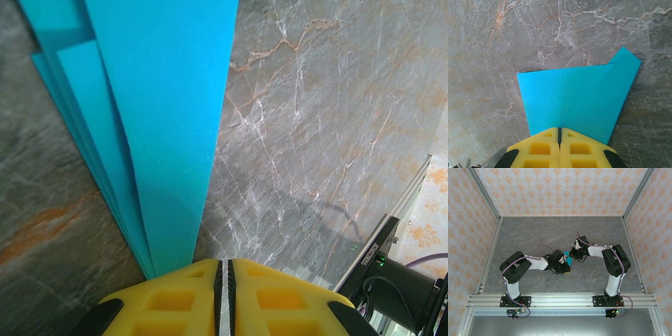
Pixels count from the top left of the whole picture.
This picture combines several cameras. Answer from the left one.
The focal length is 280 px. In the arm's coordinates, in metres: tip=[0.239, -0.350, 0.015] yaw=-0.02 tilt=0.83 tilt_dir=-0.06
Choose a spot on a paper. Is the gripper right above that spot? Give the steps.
Paper: at (161, 105)
Where the gripper would land: (214, 263)
Error right in the image ≈ -0.015 m
Error up in the image ≈ 0.060 m
Image right, in the arm's axes = (cos(yaw), sin(yaw)) = (cos(-0.02), sin(-0.02)) = (1.000, -0.020)
Image up, in the arm's axes = (-sin(yaw), cos(yaw)) = (0.020, 1.000)
Move = error right × image right + error up × image up = -0.015 × (1.000, -0.020) + 0.060 × (0.020, 1.000) = (-0.014, 0.060) m
Goal = tip + move = (0.239, -0.350) + (-0.014, 0.060) = (0.225, -0.290) m
Length of the move = √((-0.014)² + 0.060²) = 0.062 m
Lined up (within 0.02 m)? 0.062 ≥ 0.02, so no
